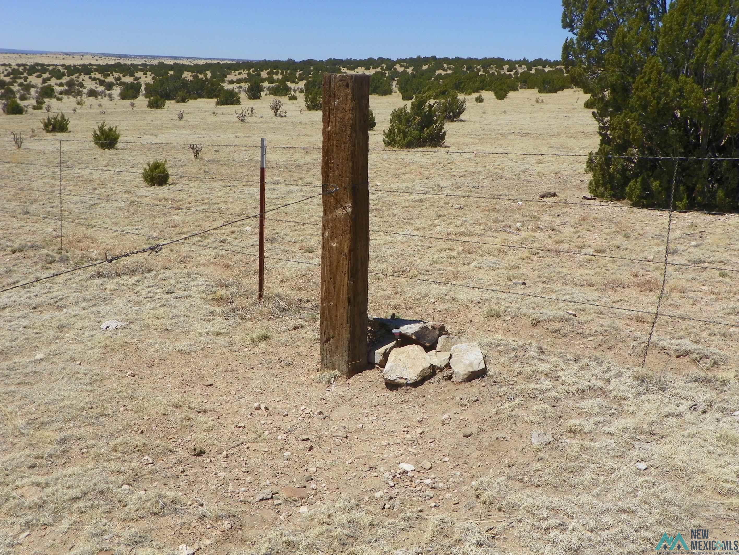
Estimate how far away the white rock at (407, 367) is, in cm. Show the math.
Opposite edges: (383, 370), (432, 370)
Physical size ≈ 36.2 cm
Apparent size = 432 - 383 = 49 px
Focal length ≈ 640 px
Depth = focal length * physical size / apparent size = 640 * 36.2 / 49 = 472.8 cm
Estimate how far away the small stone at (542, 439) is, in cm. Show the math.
Opposite edges: (531, 438), (553, 438)
Physical size ≈ 13.5 cm
Apparent size = 553 - 531 = 22 px
Depth = focal length * physical size / apparent size = 640 * 13.5 / 22 = 392.7 cm
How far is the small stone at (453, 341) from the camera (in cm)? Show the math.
Opposite edges: (437, 340), (467, 341)
Physical size ≈ 23.4 cm
Apparent size = sqrt((467 - 437)^2 + (341 - 340)^2) = 30 px
Depth = focal length * physical size / apparent size = 640 * 23.4 / 30 = 499.2 cm
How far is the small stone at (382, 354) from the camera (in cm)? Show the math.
Opposite edges: (389, 337), (373, 364)
Physical size ≈ 24.2 cm
Apparent size = sqrt((389 - 373)^2 + (364 - 337)^2) = 31 px
Depth = focal length * physical size / apparent size = 640 * 24.2 / 31 = 499.6 cm
